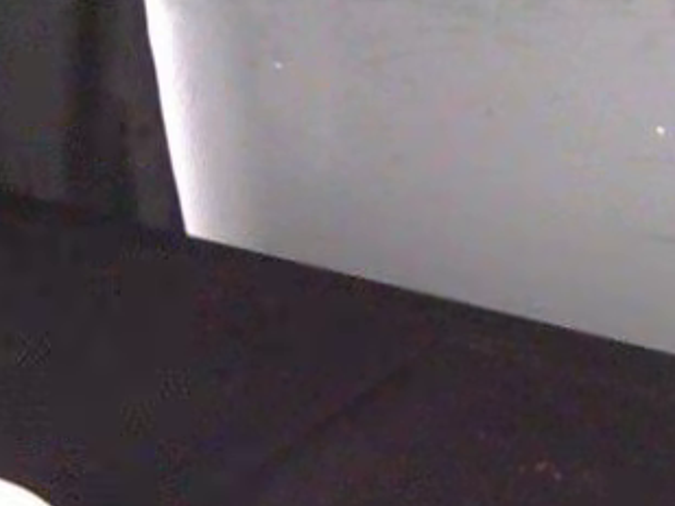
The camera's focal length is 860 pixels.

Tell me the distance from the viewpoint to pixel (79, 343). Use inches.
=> 18.7
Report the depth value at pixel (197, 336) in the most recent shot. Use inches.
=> 18.6
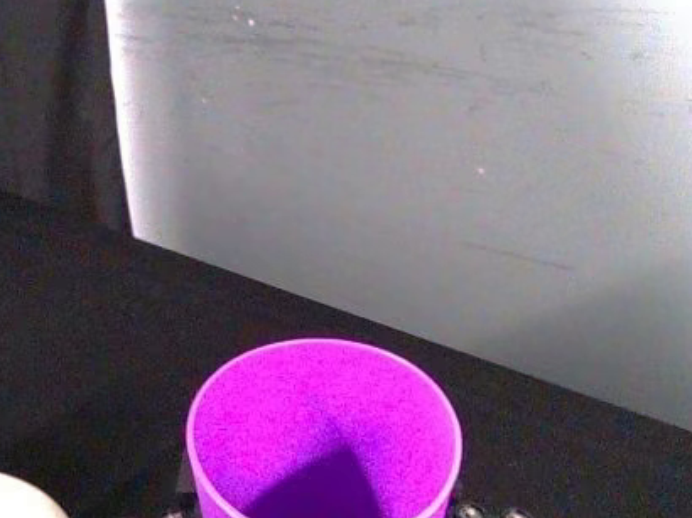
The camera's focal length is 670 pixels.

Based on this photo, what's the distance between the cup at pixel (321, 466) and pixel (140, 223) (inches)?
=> 39.1
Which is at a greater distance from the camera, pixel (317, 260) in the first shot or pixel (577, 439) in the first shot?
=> pixel (317, 260) in the first shot
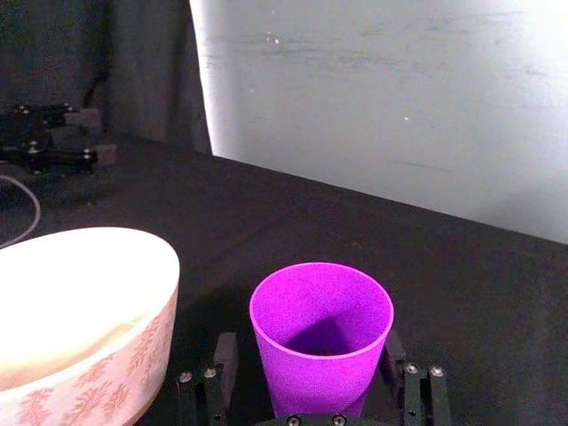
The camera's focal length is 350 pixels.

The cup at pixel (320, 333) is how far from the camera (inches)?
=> 7.9
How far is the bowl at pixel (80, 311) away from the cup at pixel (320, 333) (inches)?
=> 6.7
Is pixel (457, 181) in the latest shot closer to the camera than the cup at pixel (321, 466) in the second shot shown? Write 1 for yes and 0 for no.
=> 0
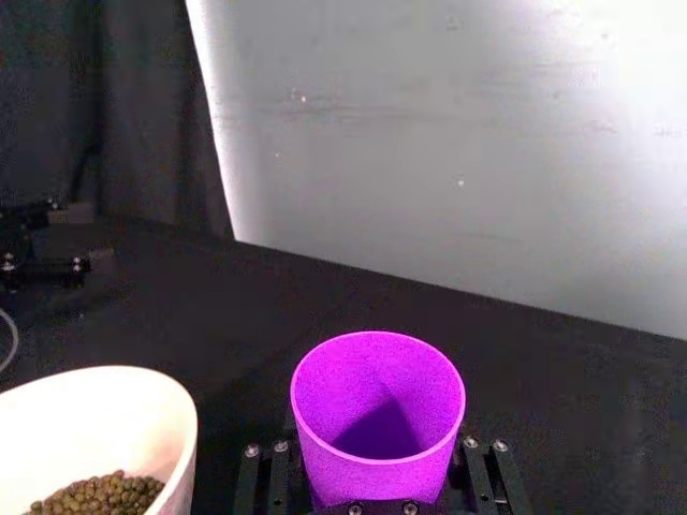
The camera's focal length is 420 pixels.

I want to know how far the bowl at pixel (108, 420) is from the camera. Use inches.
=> 9.2
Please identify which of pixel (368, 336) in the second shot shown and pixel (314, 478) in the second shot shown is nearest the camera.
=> pixel (314, 478) in the second shot shown
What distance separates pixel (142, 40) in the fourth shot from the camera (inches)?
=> 31.1
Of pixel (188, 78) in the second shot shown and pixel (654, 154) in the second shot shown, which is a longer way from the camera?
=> pixel (188, 78) in the second shot shown
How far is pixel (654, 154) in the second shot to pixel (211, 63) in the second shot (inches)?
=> 21.8
